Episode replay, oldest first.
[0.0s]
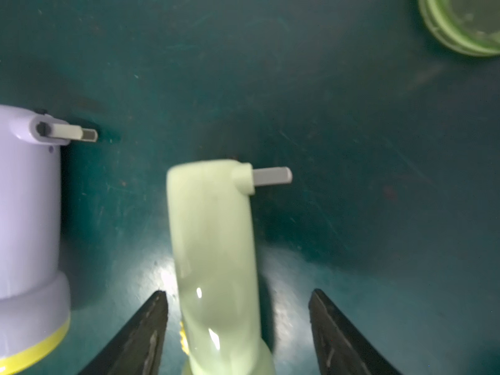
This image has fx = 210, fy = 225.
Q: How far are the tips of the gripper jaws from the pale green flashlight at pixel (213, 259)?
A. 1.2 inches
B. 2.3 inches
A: A
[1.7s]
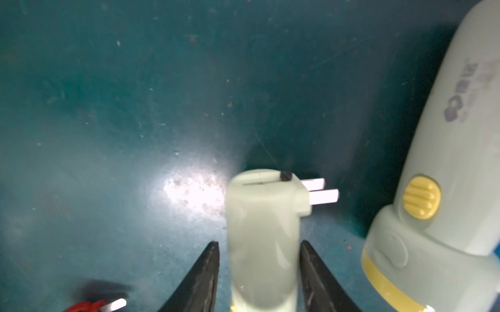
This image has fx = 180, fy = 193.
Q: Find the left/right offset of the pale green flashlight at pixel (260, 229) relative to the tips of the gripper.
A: 0.1 inches to the right
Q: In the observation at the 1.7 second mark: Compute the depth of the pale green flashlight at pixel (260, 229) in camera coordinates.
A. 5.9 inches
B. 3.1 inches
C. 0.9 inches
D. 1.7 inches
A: B
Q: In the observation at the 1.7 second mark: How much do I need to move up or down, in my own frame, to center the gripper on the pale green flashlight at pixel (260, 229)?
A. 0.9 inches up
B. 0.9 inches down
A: A
